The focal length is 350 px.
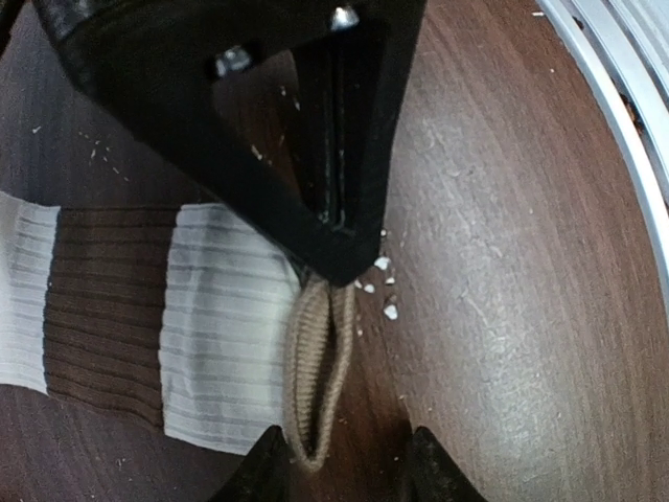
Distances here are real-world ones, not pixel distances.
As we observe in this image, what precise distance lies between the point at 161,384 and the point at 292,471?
5.3 cm

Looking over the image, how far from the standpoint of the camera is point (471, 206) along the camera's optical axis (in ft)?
0.34

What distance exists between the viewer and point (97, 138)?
0.385ft

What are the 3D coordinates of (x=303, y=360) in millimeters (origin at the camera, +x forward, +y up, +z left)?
(97, -28, 11)

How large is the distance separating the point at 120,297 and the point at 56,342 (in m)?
0.04

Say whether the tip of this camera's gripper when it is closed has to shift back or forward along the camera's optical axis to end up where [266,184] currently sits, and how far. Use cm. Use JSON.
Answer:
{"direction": "back", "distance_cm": 3.3}

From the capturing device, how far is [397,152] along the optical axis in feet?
0.36

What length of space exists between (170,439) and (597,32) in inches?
9.62

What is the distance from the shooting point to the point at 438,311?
0.335 ft

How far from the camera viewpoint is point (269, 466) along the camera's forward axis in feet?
0.23

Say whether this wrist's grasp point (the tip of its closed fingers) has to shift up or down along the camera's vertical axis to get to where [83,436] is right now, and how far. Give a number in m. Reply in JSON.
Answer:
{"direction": "down", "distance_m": 0.019}

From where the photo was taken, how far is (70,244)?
11.3 centimetres

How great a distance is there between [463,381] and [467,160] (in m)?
0.07

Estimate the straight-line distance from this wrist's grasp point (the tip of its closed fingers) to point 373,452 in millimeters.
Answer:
12

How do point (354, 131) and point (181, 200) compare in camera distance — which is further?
point (181, 200)

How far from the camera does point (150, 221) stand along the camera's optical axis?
11.1cm

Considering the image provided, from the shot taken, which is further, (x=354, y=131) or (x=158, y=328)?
(x=158, y=328)

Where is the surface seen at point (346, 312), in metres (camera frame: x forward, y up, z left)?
(0.101, -0.015, -0.001)

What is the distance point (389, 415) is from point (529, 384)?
0.152 ft

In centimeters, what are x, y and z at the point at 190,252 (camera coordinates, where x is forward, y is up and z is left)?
(10.9, 0.3, 5.0)

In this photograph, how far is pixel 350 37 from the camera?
2.38 inches

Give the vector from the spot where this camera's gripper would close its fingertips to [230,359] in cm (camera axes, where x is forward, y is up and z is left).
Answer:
(1.0, 2.3, 3.6)

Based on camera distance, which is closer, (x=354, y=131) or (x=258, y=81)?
(x=354, y=131)

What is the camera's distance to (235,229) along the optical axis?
0.352 feet

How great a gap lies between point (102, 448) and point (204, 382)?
6.1 centimetres
